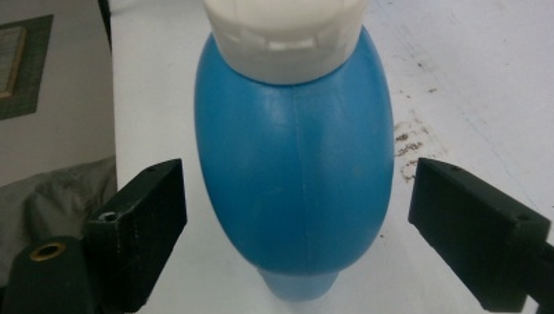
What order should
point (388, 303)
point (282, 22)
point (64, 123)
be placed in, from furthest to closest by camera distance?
1. point (64, 123)
2. point (388, 303)
3. point (282, 22)

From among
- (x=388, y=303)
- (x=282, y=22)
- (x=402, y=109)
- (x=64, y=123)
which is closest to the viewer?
(x=282, y=22)

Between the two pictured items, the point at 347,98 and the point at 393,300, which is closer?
the point at 347,98

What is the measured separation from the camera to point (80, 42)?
1296 mm

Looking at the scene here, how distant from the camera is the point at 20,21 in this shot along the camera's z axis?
1.394m

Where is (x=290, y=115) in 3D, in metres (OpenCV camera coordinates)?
(0.003, -0.010, 0.069)

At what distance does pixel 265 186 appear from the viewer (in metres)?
0.076

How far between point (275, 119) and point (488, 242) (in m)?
0.058

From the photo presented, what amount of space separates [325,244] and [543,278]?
4.7cm

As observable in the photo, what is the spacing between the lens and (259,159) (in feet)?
0.240

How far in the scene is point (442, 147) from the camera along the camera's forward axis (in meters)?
0.245

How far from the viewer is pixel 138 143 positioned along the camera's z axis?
0.869 feet

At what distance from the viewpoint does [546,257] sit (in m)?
0.065

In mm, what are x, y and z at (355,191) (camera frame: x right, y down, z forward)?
(21, 9, 79)

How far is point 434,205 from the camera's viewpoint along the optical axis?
9.0cm

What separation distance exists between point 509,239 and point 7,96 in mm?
1599

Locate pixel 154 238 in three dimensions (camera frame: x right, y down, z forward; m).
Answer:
(-0.032, 0.021, 0.078)

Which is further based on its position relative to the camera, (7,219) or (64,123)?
(64,123)

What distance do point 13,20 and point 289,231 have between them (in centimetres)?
194.4

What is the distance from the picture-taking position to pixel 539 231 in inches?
2.55

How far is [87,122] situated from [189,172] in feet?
3.457

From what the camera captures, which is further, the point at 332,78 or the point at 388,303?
the point at 388,303

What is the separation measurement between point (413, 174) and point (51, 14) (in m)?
1.802
